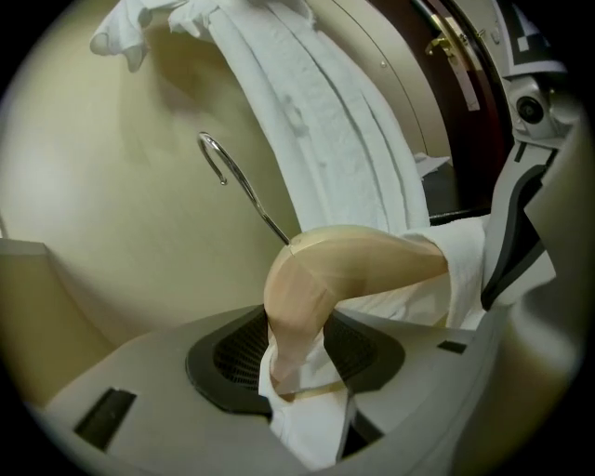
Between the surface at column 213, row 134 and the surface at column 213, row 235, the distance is 11 in.
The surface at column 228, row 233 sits 12 in from the camera.
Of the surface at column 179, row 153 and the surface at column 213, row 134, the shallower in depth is the surface at column 179, row 153.
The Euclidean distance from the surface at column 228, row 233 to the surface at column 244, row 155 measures 9 in.
